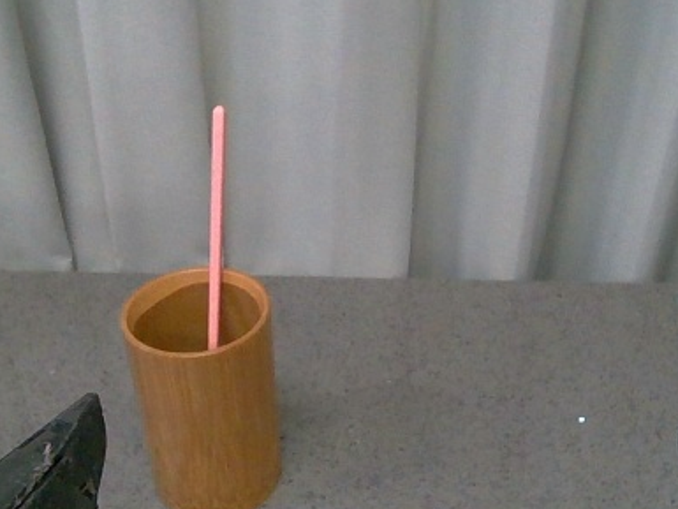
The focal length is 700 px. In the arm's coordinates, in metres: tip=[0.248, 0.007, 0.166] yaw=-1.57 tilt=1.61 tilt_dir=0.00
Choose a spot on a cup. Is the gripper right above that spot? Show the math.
Cup: at (208, 400)
Where the gripper would land: below the picture
Error right in the picture: about -0.072 m
Error up in the picture: about 0.211 m
Picture right, in the arm's axes = (cos(yaw), sin(yaw)) = (cos(-1.57), sin(-1.57)) = (0.001, -1.000)
Picture up, in the arm's axes = (-sin(yaw), cos(yaw)) = (1.000, 0.001)
Move = error right * picture right + error up * picture up = -0.072 * (0.001, -1.000) + 0.211 * (1.000, 0.001) = (0.211, 0.072) m
Target = tip + move = (0.248, 0.007) + (0.211, 0.072) = (0.459, 0.079) m
Distance to move = sqrt(0.211^2 + 0.072^2) = 0.223 m
Lined up (within 0.02 m)? 0.223 >= 0.02, so no
